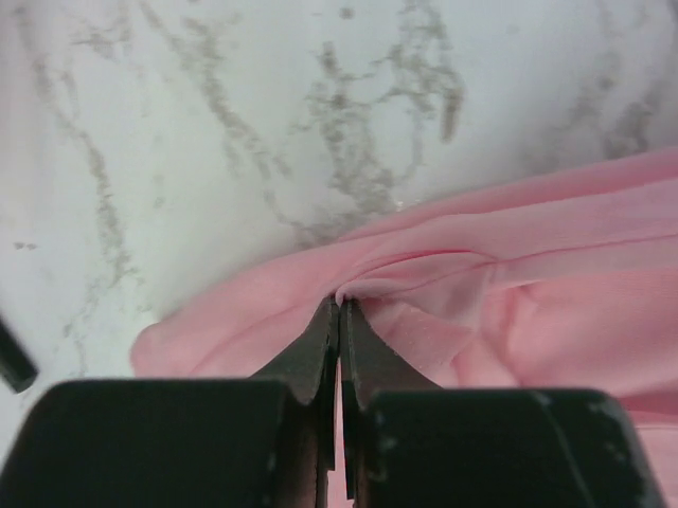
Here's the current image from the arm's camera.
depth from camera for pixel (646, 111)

The camera is 5.5 in from pixel (646, 111).

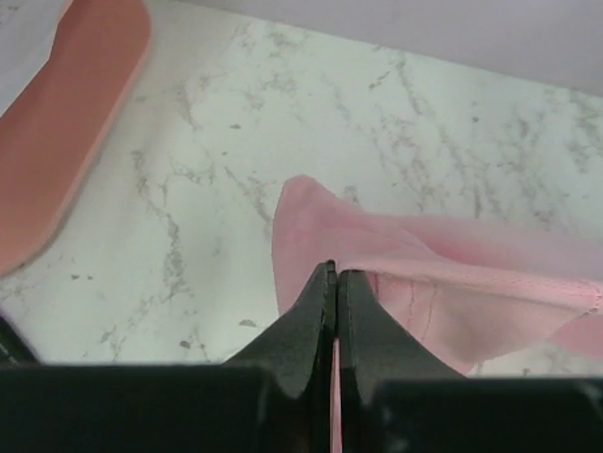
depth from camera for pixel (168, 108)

The camera is 23.8 in from pixel (168, 108).

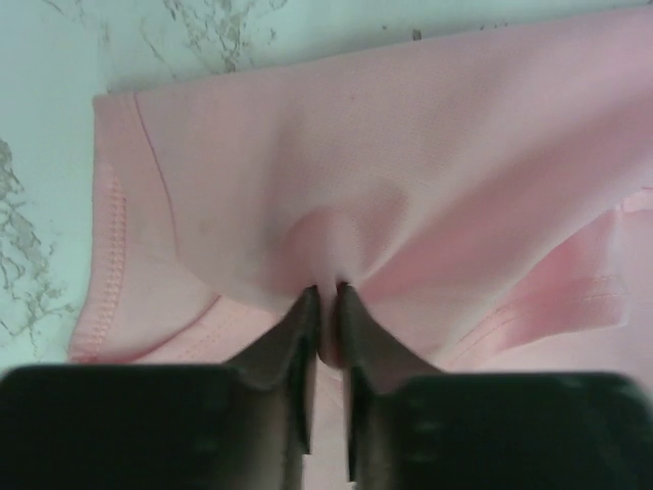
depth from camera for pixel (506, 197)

The camera is 7.3 in from pixel (506, 197).

